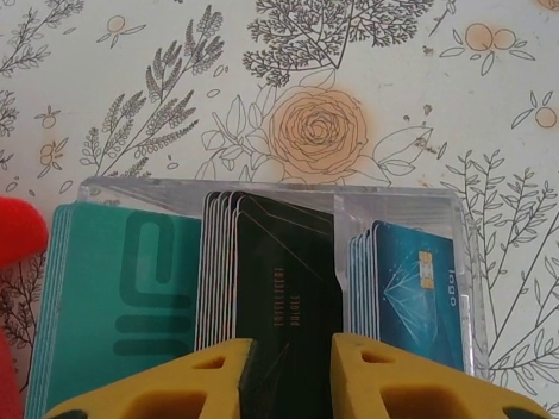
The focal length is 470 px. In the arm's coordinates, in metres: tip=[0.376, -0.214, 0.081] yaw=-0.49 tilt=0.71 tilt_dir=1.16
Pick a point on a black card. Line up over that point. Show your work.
Black card: at (282, 281)
Going straight down, the gripper lands at: (302, 350)
Offset right in the picture ~ -0.004 m
Offset up in the picture ~ 0.018 m
Picture right, in the arm's axes = (cos(yaw), sin(yaw)) = (cos(-0.49), sin(-0.49)) = (0.882, -0.471)
Picture up, in the arm's axes = (-sin(yaw), cos(yaw)) = (0.471, 0.882)
Move = offset right * picture right + offset up * picture up = -0.004 * (0.882, -0.471) + 0.018 * (0.471, 0.882) = (0.005, 0.018) m
New position = tip + move = (0.376, -0.214) + (0.005, 0.018) = (0.381, -0.196) m
Length of the move = sqrt(0.005**2 + 0.018**2) = 0.019 m
Lined up to begin with (within 0.02 m)? 0.019 < 0.02, so yes
